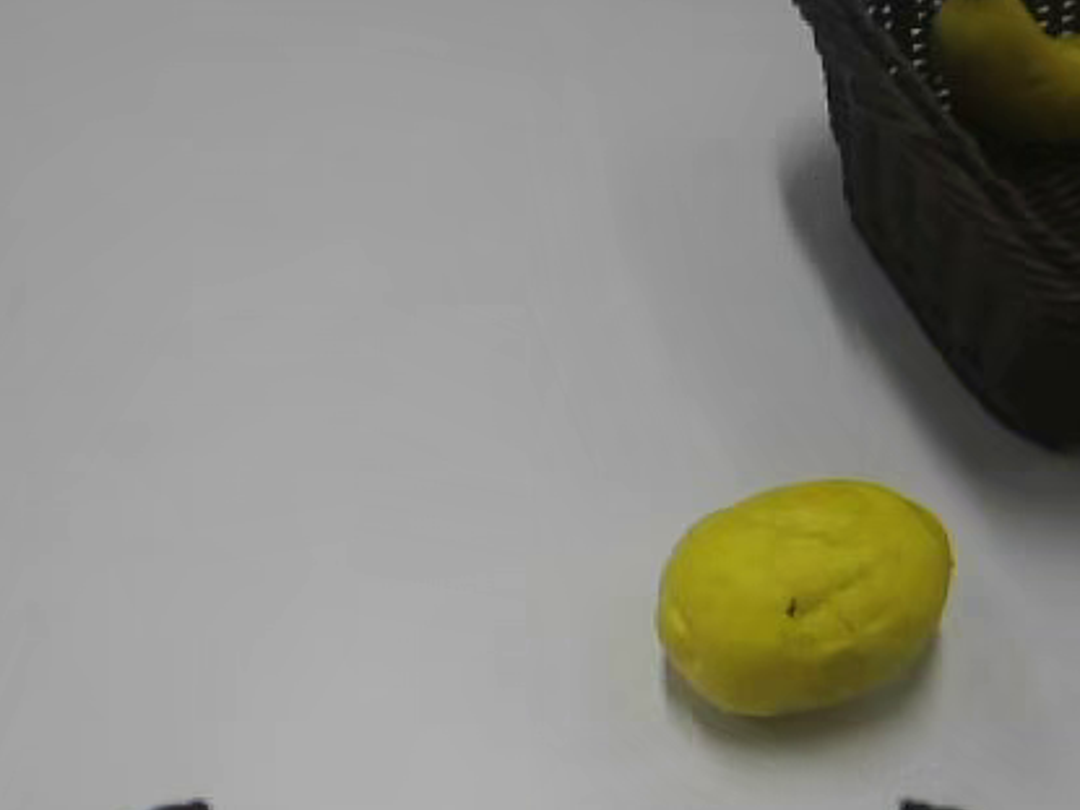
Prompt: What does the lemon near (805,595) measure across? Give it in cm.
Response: I'd estimate 8.1 centimeters.

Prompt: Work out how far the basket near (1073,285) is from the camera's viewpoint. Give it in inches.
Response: Somewhere near 13.0 inches.

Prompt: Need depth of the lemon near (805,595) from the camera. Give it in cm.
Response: About 33.3 centimeters from the camera.

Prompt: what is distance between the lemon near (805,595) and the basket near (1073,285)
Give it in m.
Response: The distance is about 0.104 meters.

